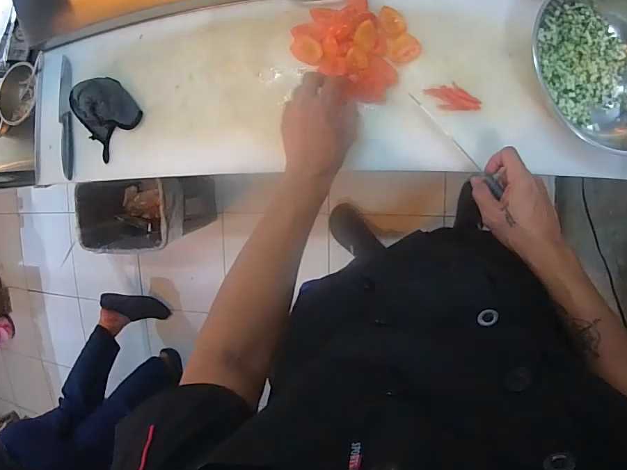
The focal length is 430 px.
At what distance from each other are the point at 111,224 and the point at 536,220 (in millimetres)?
1388

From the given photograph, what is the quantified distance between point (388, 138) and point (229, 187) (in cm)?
102.6

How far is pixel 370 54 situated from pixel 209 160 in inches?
11.69

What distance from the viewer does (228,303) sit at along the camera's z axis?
0.431 m

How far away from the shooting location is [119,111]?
0.653 metres

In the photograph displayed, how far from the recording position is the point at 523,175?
0.465 metres

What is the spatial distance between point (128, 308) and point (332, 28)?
53.04 inches

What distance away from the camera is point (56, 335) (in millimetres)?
1909

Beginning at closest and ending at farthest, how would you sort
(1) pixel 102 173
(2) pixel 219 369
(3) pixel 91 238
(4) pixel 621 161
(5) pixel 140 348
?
(2) pixel 219 369 < (4) pixel 621 161 < (1) pixel 102 173 < (3) pixel 91 238 < (5) pixel 140 348

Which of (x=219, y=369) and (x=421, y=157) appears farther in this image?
(x=421, y=157)

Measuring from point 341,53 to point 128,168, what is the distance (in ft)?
1.358

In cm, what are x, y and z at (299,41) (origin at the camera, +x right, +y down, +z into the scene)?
(-2.4, -28.7, 59.2)

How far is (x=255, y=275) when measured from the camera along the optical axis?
449 mm

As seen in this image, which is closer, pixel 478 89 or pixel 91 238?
pixel 478 89

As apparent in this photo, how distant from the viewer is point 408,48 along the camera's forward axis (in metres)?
0.559

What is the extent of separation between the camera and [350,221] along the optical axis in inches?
56.22

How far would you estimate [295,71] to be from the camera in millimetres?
604

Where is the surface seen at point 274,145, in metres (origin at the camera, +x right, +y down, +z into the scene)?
(-0.058, -0.132, 0.629)

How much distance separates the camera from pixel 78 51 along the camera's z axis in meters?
0.687

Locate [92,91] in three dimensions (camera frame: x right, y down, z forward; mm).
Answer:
(-384, -246, 640)

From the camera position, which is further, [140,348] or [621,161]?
[140,348]

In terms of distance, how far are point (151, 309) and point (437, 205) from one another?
116.8 cm

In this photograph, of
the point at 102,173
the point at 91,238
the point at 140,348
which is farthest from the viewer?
the point at 140,348
